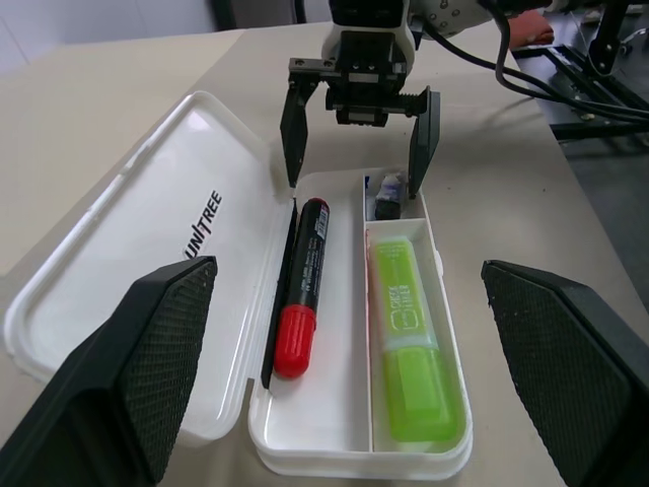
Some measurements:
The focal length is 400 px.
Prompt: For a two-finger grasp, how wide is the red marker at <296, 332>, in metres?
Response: 0.016 metres.

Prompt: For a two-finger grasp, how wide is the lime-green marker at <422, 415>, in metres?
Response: 0.025 metres.

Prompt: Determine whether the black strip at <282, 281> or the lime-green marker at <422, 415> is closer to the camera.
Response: The lime-green marker.

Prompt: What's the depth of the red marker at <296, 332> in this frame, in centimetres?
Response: 19.1 centimetres.

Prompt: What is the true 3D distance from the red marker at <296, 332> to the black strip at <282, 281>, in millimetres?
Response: 39 millimetres.

